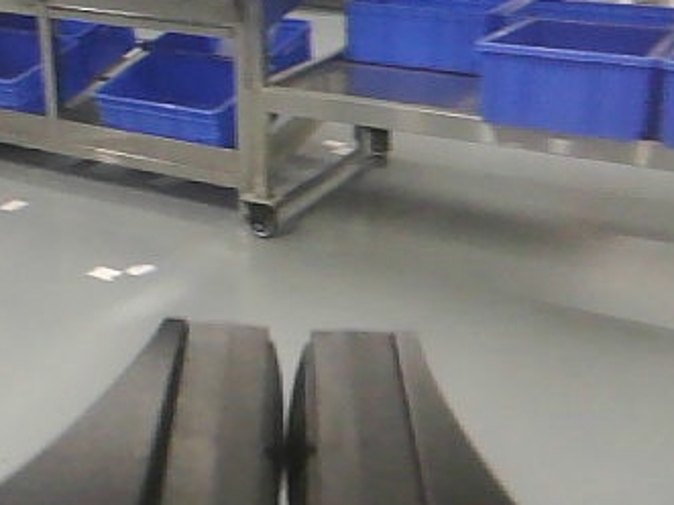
Prompt: Give me the depth of the spot at pixel (155, 318).
A) 2.20m
B) 7.28m
C) 4.01m
Response: A)

Prompt: Give me the depth of the spot at pixel (400, 286).
A) 0.63m
B) 1.20m
C) 2.29m
D) 0.33m
Response: C)

Prompt: Give me the depth of the spot at pixel (247, 355).
A) 0.11m
B) 0.04m
C) 0.06m
D) 0.18m
Response: A)

Prompt: Give me the depth of the spot at pixel (253, 499).
A) 0.13m
B) 0.06m
C) 0.09m
Response: C)

Prompt: Give me the depth of the spot at pixel (216, 170).
A) 4.93m
B) 2.54m
Response: B)

Prompt: Give me the depth of the spot at pixel (591, 92).
A) 1.96m
B) 4.06m
Response: A)

Prompt: Estimate depth: the spot at pixel (481, 367).
A) 2.03m
B) 4.36m
Response: A)

Prompt: Could you work out the distance between the spot at pixel (247, 355) and the spot at pixel (155, 318)?
A) 2.14m
B) 4.49m
Response: A)

